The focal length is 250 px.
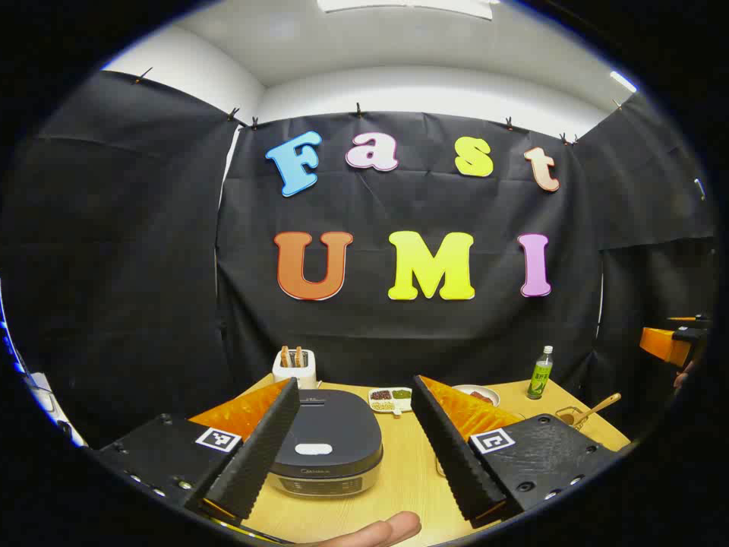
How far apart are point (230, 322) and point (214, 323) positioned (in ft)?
0.249

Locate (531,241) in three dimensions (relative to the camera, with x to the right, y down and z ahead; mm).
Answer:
(726, -162, 860)

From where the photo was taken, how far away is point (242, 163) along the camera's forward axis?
94.2 cm

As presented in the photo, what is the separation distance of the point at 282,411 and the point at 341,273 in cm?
85.1

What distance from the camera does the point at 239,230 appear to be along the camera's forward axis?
935 millimetres

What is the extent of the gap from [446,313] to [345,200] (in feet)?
2.178

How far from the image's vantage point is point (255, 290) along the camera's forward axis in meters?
0.938

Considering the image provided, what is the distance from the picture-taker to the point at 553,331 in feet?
2.664

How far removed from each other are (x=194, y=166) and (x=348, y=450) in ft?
3.708

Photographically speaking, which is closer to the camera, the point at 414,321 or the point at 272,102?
the point at 414,321

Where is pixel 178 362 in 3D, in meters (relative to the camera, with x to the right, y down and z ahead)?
(-0.737, 0.398, 0.683)

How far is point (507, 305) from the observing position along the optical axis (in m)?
0.872

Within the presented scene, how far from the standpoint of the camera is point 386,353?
912 mm

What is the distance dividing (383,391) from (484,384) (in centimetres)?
48.3

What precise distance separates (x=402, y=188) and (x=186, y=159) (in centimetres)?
92.4

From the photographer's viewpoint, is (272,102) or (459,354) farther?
(272,102)

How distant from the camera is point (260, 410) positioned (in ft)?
0.314

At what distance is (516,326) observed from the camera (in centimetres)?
86.0

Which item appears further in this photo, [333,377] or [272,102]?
[272,102]

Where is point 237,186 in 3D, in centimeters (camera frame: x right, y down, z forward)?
(-58.4, -45.5, 93.6)

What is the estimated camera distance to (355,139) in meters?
0.950
